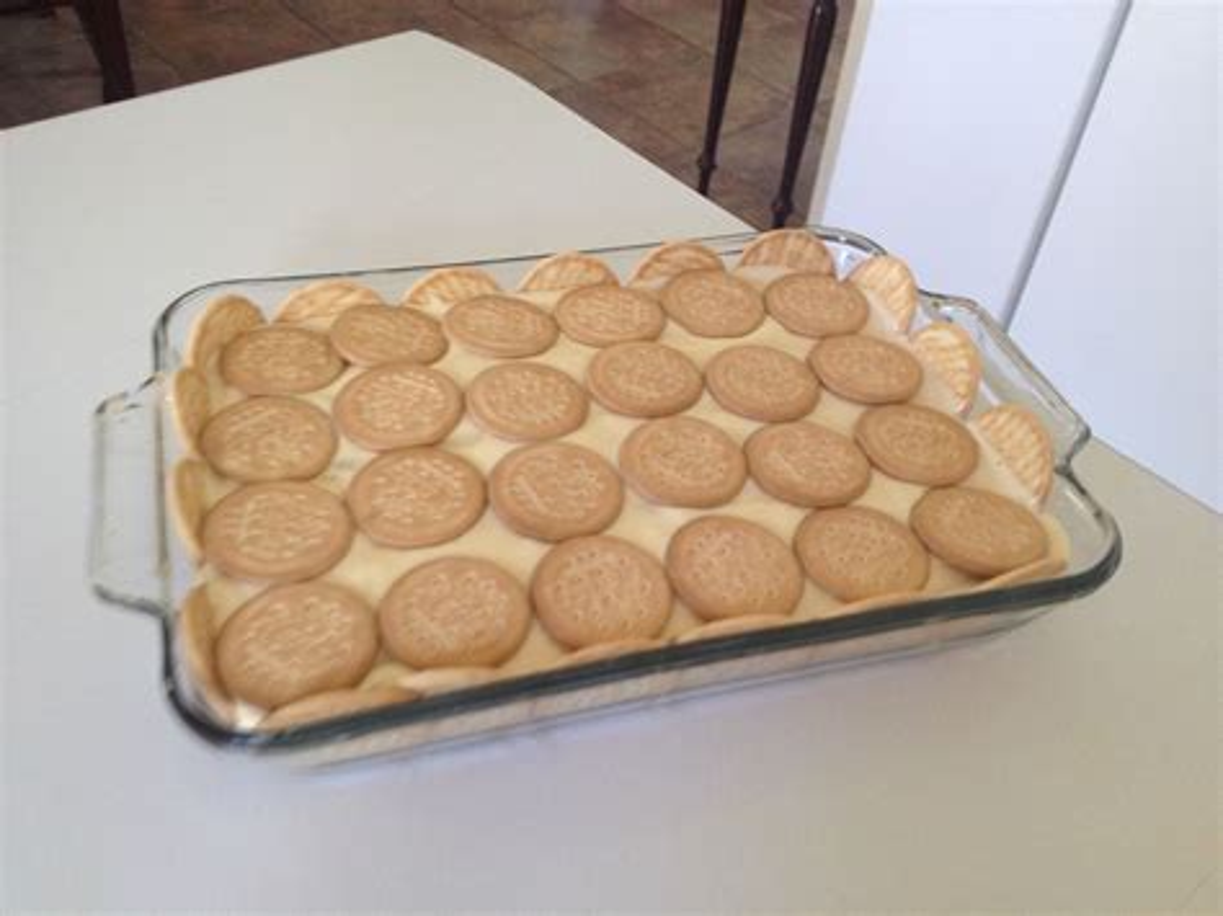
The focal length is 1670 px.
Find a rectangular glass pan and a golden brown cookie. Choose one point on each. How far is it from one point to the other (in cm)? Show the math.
Rectangular glass pan: pixel (602, 685), depth ≈ 56.9 cm
Golden brown cookie: pixel (295, 643), depth ≈ 57.8 cm
Gap in the image plane ≈ 10.7 cm
Depth gap = 57.8 − 56.9 = 0.9 cm
Distance = √(gap in the image plane² + depth gap²) = √(10.7² + 0.9²) = 10.7 cm
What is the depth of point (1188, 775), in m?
0.629
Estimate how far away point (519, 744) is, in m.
0.607
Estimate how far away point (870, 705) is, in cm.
63.4
